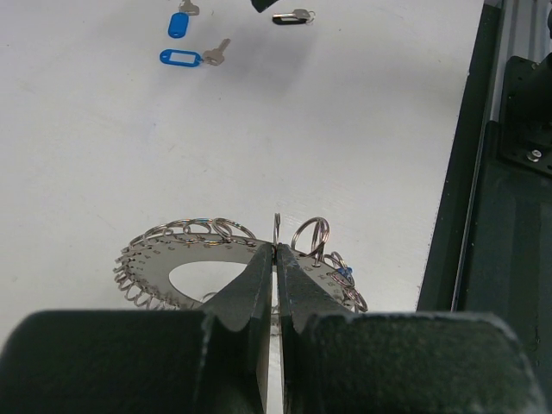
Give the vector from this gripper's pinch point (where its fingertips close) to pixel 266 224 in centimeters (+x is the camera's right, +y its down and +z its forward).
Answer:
(-0.8, -0.6, 15.6)

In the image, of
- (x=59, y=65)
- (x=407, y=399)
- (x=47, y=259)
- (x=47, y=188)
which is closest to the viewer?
(x=407, y=399)

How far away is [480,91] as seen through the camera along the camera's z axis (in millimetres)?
434

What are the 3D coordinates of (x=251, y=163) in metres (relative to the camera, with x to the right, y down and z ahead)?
(-0.026, -0.049, 0.337)

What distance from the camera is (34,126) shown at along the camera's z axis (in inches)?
13.00

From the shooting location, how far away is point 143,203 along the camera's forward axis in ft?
0.993

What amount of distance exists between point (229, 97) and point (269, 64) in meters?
0.076

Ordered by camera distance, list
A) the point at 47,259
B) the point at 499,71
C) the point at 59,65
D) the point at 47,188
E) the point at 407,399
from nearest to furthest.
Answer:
the point at 407,399 → the point at 47,259 → the point at 47,188 → the point at 59,65 → the point at 499,71

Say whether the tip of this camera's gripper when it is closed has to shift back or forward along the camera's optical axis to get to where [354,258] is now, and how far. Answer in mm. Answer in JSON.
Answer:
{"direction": "forward", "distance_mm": 150}

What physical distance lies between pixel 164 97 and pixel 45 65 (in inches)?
5.46

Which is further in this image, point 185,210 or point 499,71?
point 499,71

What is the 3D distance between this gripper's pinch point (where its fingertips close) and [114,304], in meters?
0.174

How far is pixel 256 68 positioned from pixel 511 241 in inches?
13.02

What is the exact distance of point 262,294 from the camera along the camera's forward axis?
0.296 ft

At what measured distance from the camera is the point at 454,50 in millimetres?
465

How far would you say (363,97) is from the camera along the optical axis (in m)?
0.399

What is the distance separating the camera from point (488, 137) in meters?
0.388

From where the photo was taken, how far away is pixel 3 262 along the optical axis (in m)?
0.265

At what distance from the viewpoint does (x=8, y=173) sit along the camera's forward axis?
0.302 m

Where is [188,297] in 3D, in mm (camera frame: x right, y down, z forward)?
(-70, 67, 264)

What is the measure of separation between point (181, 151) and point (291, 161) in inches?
4.34

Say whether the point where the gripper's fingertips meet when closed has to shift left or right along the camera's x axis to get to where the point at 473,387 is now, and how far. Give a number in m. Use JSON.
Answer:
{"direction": "right", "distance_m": 0.019}

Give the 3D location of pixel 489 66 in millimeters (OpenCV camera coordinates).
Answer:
(292, -201, 462)

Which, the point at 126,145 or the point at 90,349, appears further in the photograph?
the point at 126,145

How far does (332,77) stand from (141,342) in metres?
0.426
